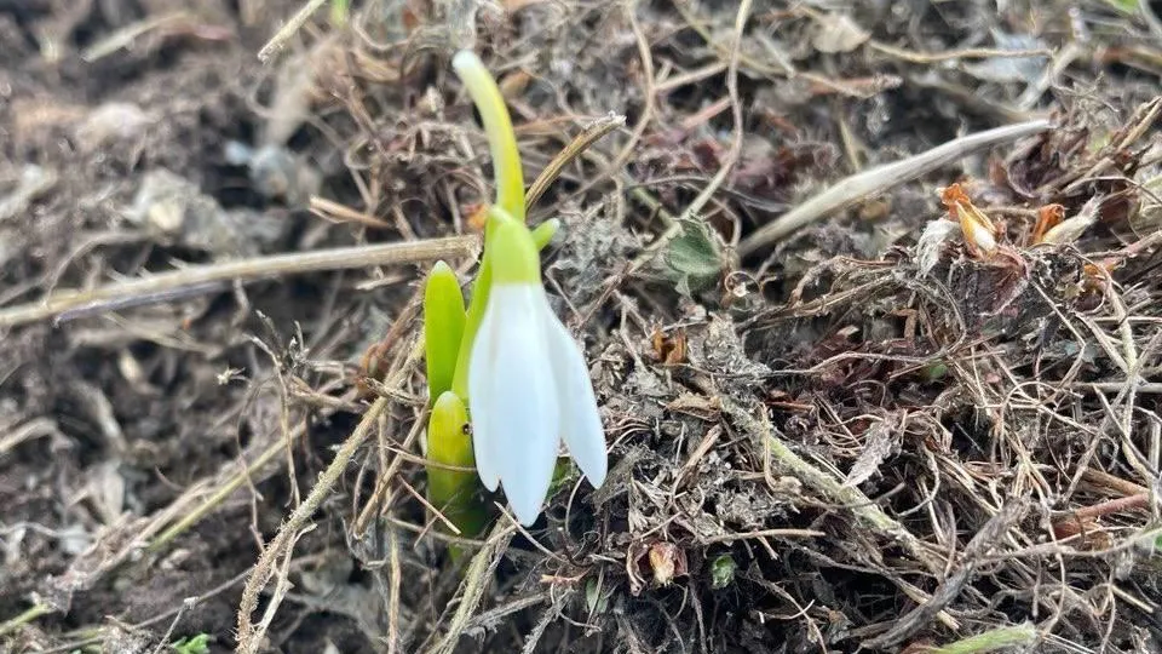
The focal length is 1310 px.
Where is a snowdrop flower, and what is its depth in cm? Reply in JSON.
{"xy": [528, 382], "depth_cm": 11.4}
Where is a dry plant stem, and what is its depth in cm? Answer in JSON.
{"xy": [884, 181], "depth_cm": 15.7}
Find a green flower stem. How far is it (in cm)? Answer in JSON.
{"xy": [485, 291], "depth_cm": 12.3}
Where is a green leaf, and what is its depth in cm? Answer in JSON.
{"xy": [455, 455], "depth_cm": 13.3}
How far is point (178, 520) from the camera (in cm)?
15.6
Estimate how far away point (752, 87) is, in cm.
18.0
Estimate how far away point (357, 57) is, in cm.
18.2
